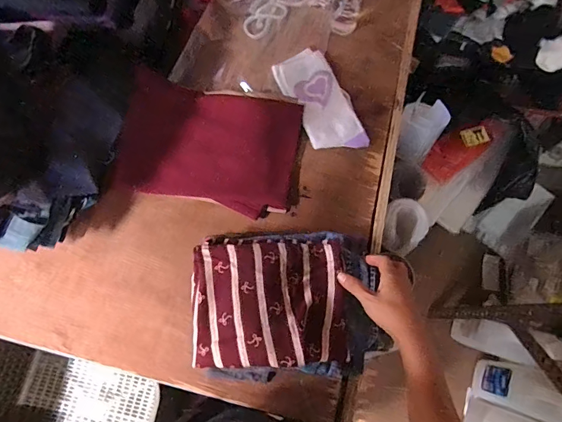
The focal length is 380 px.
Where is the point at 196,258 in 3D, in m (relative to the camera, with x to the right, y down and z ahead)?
(-0.116, 0.066, 0.528)

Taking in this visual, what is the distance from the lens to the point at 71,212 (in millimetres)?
565

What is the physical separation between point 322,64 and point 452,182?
1.941ft

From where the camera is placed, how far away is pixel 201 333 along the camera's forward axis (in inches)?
19.91

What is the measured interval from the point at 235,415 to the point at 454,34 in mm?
1025

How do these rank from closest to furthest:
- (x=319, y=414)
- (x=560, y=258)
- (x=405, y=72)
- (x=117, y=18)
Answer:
(x=319, y=414) < (x=117, y=18) < (x=405, y=72) < (x=560, y=258)

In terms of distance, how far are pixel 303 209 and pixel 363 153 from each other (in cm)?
14.3

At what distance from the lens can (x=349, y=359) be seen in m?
0.52

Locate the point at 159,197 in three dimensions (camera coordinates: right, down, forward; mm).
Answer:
(-197, -23, 620)

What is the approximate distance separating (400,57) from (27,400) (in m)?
1.31

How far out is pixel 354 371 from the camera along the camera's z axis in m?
0.54

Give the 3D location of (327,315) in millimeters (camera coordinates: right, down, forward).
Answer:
(64, 143, 521)

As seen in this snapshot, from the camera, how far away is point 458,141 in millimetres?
1046

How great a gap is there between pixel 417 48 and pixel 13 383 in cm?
144.4

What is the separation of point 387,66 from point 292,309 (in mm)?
473

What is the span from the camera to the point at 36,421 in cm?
108.7

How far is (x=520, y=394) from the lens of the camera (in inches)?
39.46

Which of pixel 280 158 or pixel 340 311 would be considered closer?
pixel 340 311

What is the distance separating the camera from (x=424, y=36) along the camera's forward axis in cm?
101.2

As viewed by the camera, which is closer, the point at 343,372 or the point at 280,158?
the point at 343,372

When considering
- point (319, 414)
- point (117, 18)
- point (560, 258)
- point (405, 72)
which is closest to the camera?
point (319, 414)

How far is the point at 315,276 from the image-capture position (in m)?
0.53

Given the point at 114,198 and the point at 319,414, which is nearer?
the point at 319,414
